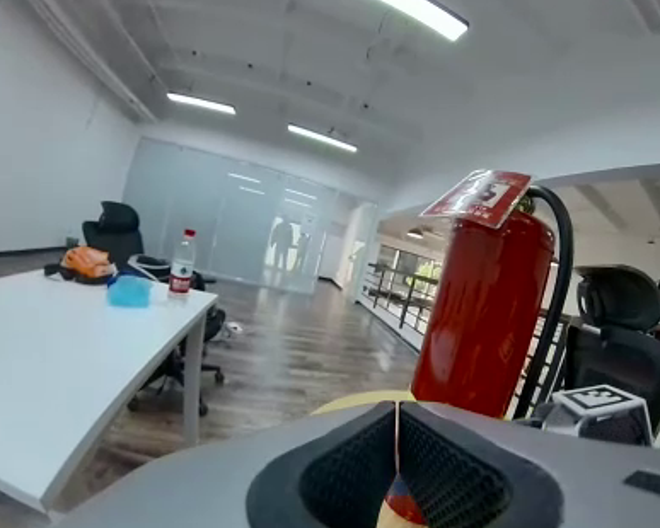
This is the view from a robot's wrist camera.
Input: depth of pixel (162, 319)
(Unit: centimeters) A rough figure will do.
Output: It's roughly 65 cm from the lens.
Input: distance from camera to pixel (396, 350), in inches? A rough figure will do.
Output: Maybe 123 in.
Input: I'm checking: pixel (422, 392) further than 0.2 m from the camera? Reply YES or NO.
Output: YES
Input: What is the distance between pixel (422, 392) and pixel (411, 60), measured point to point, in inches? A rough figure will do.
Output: My estimate is 158 in.
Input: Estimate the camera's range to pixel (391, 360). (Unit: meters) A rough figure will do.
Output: Looks like 2.74 m.
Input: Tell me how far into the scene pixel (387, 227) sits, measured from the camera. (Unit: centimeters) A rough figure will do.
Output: It's roughly 560 cm from the lens.
